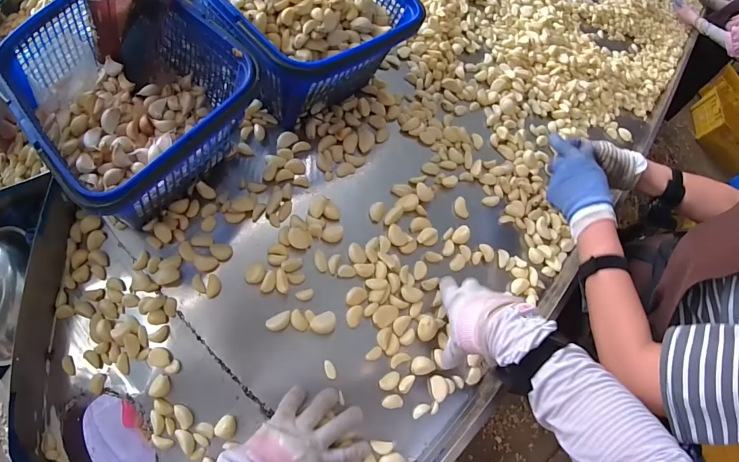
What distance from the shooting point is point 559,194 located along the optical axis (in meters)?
0.518

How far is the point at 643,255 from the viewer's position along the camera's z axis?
0.489 meters

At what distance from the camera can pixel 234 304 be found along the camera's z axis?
481 mm

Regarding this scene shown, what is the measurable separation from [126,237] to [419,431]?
0.456 metres

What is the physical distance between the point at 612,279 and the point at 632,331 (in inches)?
2.75

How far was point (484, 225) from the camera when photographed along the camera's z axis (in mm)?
612

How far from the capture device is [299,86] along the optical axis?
492 millimetres

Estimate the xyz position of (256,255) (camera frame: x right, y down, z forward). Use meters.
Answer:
(-0.143, 0.029, 0.507)

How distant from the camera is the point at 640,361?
35.5 centimetres

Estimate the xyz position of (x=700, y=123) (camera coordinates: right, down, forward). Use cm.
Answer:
(237.0, -87.4, 222.9)

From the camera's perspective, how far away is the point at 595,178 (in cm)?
49.5

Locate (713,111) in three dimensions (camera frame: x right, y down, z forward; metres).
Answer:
(2.428, -0.963, 2.114)

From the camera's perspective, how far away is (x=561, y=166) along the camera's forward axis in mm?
523

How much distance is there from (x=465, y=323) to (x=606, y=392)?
16.5cm

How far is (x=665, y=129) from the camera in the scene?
2.188m

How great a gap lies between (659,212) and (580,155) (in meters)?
0.193

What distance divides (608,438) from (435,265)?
329 mm

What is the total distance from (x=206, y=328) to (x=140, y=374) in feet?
0.356
